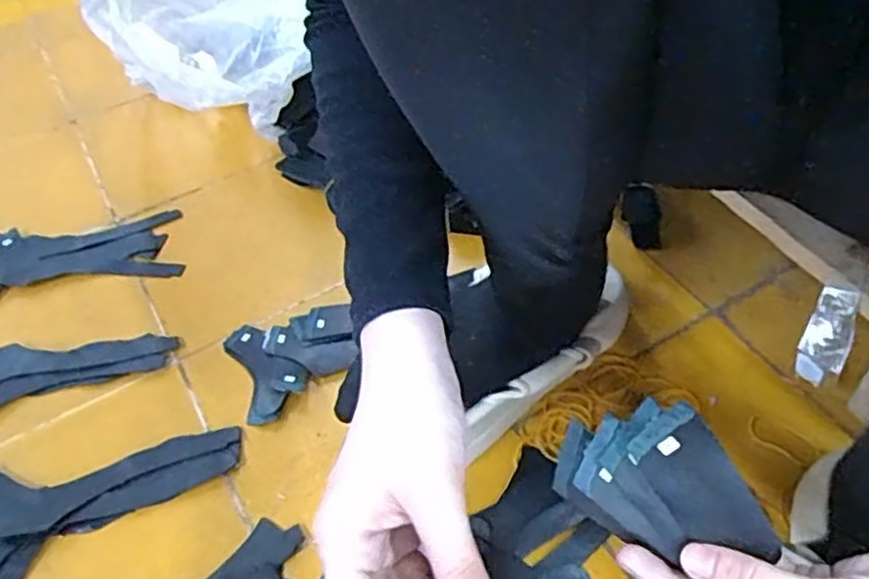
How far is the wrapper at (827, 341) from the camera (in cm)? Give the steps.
Endpoints: (850, 288), (809, 384)
True span ≈ 7.1 cm
Apparent span = √((850 − 809)² + (384 − 288)²) = 104 px
Focal length ≈ 710 px
Distance = focal length × true span / apparent span = 710 × 7.1 / 104 = 48.5 cm
